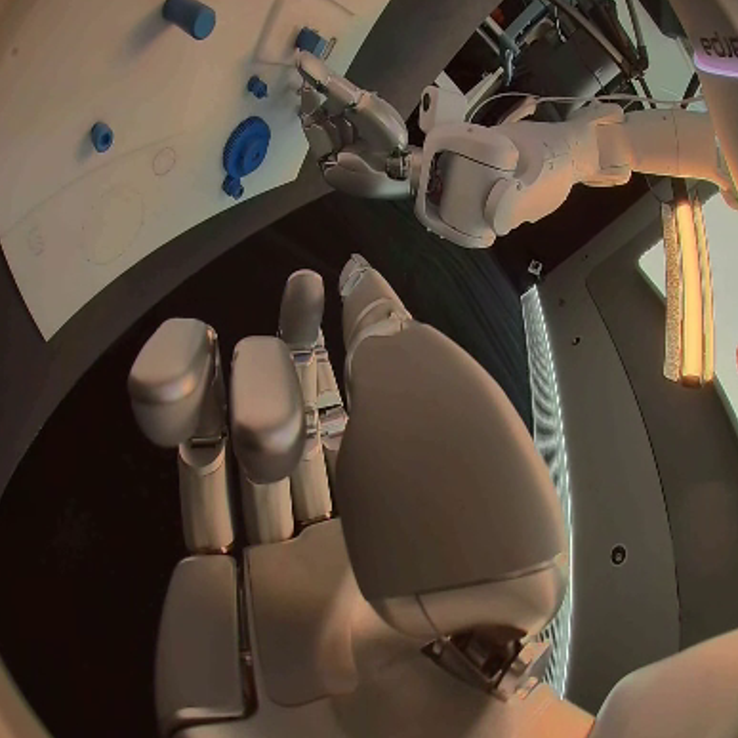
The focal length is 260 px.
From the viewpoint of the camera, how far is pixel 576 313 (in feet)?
5.484

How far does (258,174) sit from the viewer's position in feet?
0.932

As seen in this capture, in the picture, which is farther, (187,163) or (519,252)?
(519,252)

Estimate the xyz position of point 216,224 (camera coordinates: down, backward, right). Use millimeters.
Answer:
(-154, -288, -204)

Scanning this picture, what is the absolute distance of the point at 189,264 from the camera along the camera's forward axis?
288mm

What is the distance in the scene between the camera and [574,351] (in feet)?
5.000

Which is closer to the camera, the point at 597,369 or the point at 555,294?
the point at 597,369

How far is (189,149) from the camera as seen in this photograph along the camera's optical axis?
165 mm

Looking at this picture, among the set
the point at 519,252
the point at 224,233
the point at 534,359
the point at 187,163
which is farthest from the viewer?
the point at 519,252

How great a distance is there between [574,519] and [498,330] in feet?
3.766

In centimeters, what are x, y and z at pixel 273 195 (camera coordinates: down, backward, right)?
(-22.6, -36.7, -15.6)

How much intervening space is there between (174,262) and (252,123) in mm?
164

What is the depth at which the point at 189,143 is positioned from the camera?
160 mm

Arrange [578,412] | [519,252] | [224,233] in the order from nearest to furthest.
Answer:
[224,233] < [578,412] < [519,252]

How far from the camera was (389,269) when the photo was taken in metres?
1.145

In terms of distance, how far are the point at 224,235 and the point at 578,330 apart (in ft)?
7.284

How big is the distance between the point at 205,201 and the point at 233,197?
1.34 inches

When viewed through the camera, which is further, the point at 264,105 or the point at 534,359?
the point at 534,359

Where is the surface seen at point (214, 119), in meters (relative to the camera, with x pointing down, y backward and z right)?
(-0.178, -0.164, -0.140)

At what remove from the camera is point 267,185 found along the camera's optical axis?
0.324 meters

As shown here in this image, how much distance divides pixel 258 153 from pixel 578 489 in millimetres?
1643

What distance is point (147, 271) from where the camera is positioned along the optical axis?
21.7cm

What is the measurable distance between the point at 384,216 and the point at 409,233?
0.187 m
